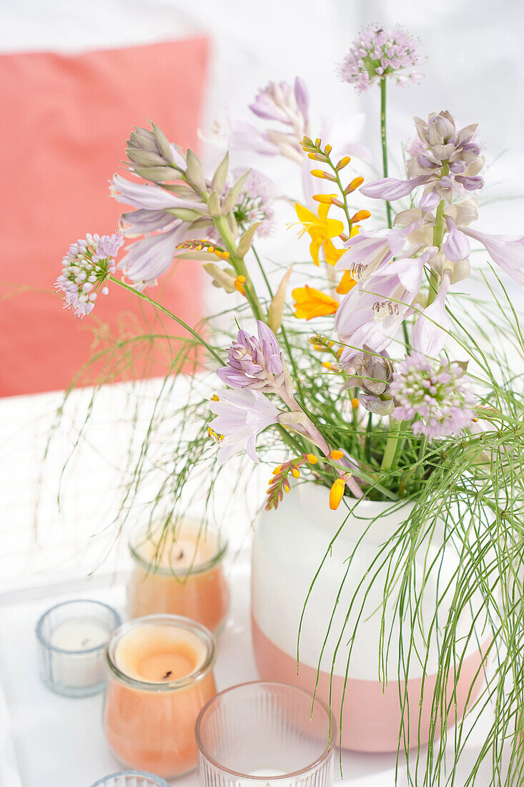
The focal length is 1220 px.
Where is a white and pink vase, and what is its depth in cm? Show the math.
Location: (344, 575)
Opposite edges: (280, 504), (429, 729)
Size in the image = √((429 − 280)² + (729 − 504)²) = 270 px
Real size ≈ 18.4 cm
Depth = focal length × real size ÷ size in the image = 1220 × 18.4 ÷ 270 = 83.1 cm
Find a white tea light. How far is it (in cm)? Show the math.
Location: (75, 646)
Opposite edges: (64, 695), (85, 600)
Size in the image = √((85 − 64)² + (695 − 600)²) = 97 px
Real size ≈ 7.6 cm
Depth = focal length × real size ÷ size in the image = 1220 × 7.6 ÷ 97 = 95.6 cm
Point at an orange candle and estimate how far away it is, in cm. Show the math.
Location: (157, 692)
Opposite edges: (149, 770), (166, 614)
Size in the image = √((166 − 149)² + (770 − 614)²) = 157 px
Real size ≈ 11.1 cm
Depth = focal length × real size ÷ size in the image = 1220 × 11.1 ÷ 157 = 86.3 cm
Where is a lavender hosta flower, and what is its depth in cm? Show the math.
Location: (436, 163)
Opposite edges: (373, 197), (474, 138)
Size in the image = √((474 − 373)² + (197 − 138)²) = 117 px
Real size ≈ 6.5 cm
Depth = focal length × real size ÷ size in the image = 1220 × 6.5 ÷ 117 = 67.8 cm
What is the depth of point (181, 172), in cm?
77.3
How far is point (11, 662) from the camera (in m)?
0.993
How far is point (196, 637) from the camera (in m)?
0.905
